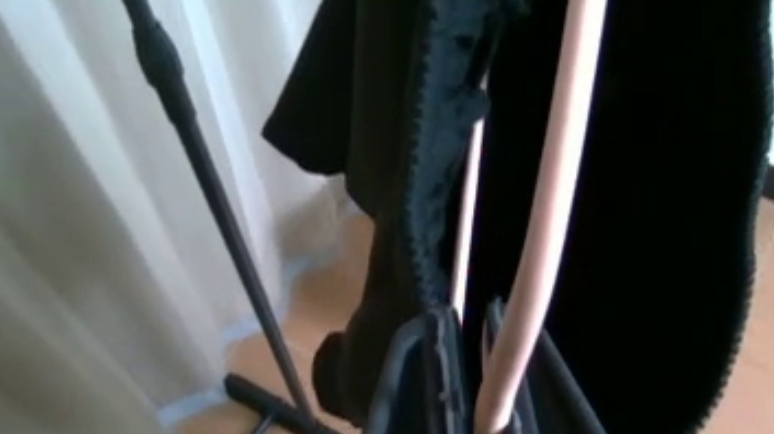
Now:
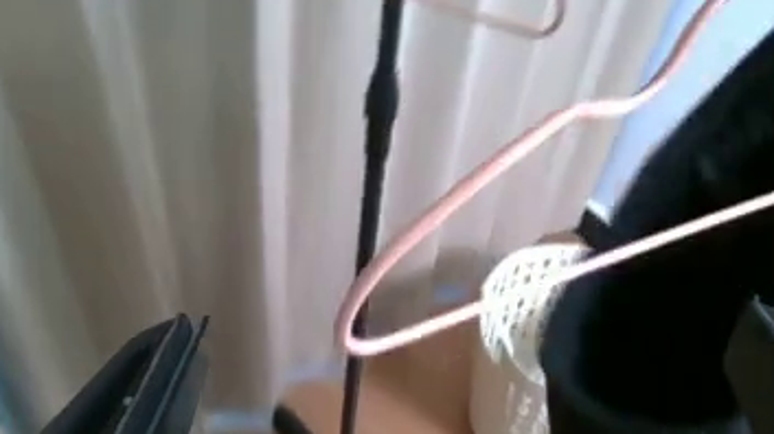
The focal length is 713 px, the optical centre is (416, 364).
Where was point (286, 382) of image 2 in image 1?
[223, 346]
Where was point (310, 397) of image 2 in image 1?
[246, 355]
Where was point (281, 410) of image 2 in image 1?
[229, 377]
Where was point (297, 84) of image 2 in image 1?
[82, 55]
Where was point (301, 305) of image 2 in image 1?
[203, 273]
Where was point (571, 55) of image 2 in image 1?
out of view
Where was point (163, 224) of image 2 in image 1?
[8, 257]
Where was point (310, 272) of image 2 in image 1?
[196, 239]
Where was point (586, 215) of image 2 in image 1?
hidden
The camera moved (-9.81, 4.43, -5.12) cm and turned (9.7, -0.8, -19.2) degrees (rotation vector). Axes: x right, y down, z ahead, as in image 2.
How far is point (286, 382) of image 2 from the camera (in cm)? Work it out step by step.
In image 1: (223, 346)
Lens distortion: small
With the camera's turn undone = (223, 346) rotated by (-9.7, 0.8, 19.2) degrees = (230, 404)
Disparity in x = 230 - 286 = -56 px
Pixels from centre = 230 - 416 = -186 px
Depth = (focal length * move right - pixels from centre * move ahead) / disparity = (713 * (-9.81) - (-186) * (-5.12)) / (-56) = (-6994.53 - 952.32) / (-56) = -7946.85 / (-56) = 141.9 cm
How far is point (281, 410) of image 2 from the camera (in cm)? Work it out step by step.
In image 1: (229, 377)
Lens distortion: small
With the camera's turn undone = (229, 377) rotated by (-9.7, 0.8, 19.2) degrees = (224, 435)
Disparity in x = 224 - 281 = -57 px
Pixels from centre = 224 - 416 = -192 px
Depth = (focal length * move right - pixels from centre * move ahead) / disparity = (713 * (-9.81) - (-192) * (-5.12)) / (-57) = (-6994.53 - 983.04) / (-57) = -7977.57 / (-57) = 140.0 cm
